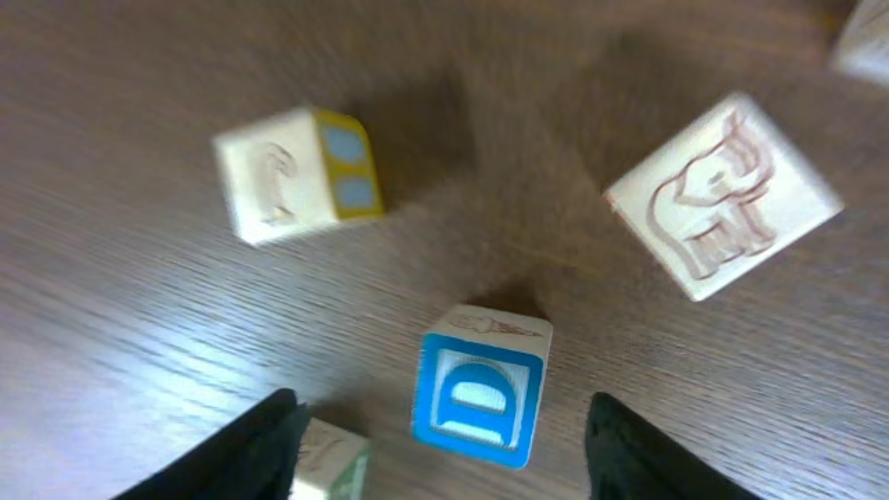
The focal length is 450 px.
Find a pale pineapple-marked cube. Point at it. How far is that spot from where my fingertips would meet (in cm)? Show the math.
Where the fingertips would meet: pixel (439, 414), depth ≈ 9.5 cm
Pale pineapple-marked cube: pixel (295, 159), depth ≈ 11.7 cm
Ahead = object depth − fingertip depth = 11.7 − 9.5 = 2.2 cm
Right of the fingertips ≈ -3.7 cm
Down from the fingertips ≈ -5.8 cm
Straight-line distance = √(ahead² + right² + down²) = √(2.2² + (-3.7)² + (-5.8)²) = 7.2 cm
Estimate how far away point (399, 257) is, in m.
0.145
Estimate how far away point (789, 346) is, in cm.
11.6
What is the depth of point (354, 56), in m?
0.141
